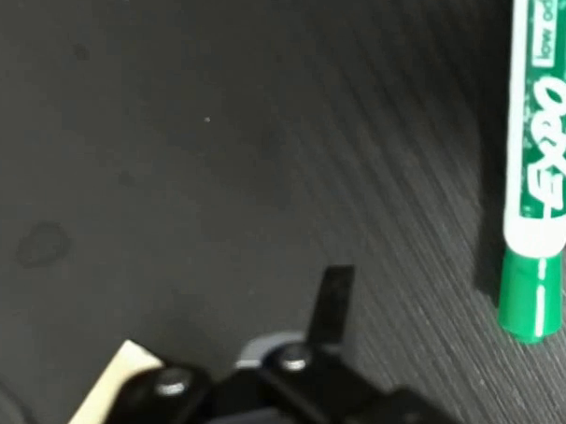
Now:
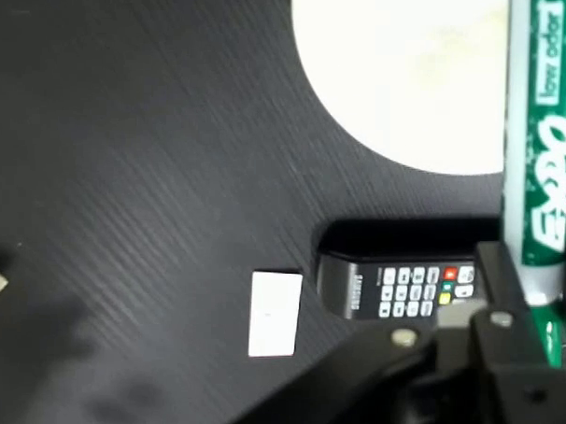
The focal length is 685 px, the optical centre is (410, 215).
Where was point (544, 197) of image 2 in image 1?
moved
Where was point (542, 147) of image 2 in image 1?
moved
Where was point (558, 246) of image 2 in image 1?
moved
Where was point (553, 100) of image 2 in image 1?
moved
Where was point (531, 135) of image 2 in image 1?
moved
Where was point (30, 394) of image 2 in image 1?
out of view
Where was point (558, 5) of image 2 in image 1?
moved
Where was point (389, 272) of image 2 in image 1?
out of view
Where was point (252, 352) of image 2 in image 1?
out of view
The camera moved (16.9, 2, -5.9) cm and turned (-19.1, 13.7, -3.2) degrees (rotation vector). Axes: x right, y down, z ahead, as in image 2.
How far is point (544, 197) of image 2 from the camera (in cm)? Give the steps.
In image 1: it moved, so can't triangulate
Estimated depth ≈ 15.2 cm
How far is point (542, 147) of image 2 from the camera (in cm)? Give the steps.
In image 1: it moved, so can't triangulate
Estimated depth ≈ 14.8 cm
